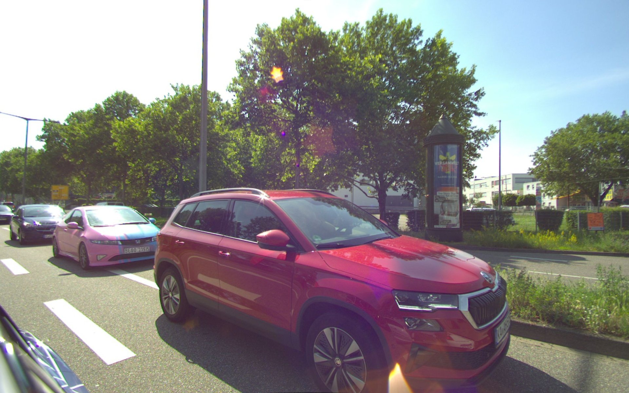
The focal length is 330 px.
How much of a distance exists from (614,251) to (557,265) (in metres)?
4.60

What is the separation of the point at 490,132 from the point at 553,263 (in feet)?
63.3

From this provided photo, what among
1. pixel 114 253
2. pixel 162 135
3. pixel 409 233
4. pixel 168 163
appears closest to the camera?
pixel 409 233

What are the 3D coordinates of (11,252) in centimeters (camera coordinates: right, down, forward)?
(-923, 173, 1013)

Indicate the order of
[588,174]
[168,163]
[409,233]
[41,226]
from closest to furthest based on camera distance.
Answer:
[409,233] < [41,226] < [168,163] < [588,174]

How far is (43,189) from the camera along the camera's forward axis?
75.0m

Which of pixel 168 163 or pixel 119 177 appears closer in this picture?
pixel 168 163

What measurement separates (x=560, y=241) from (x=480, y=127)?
50.4ft

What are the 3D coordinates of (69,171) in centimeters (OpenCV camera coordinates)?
(-3340, -319, 4551)

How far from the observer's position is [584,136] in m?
69.3

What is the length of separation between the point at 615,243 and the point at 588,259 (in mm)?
2580

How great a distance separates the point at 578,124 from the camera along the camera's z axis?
71206mm

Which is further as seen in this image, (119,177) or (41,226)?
(119,177)

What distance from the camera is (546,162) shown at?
71591 mm

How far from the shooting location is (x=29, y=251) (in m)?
10.4

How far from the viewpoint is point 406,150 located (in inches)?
772

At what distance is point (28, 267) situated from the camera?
7.70 meters

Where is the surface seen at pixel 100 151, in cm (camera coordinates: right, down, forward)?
(-2387, -487, 3734)

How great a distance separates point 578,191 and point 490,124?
220 feet

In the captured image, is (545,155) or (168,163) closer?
(168,163)

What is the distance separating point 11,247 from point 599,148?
8809 centimetres

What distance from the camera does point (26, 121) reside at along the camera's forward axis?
32651 mm

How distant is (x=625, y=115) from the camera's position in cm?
6930
